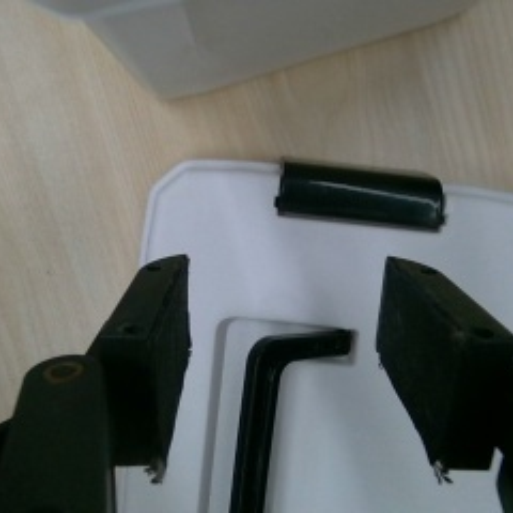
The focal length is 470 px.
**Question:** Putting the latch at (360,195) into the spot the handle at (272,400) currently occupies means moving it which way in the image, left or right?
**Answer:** left

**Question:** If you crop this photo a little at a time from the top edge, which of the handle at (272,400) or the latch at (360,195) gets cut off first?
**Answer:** the latch

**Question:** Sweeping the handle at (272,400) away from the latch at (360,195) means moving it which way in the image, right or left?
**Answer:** left

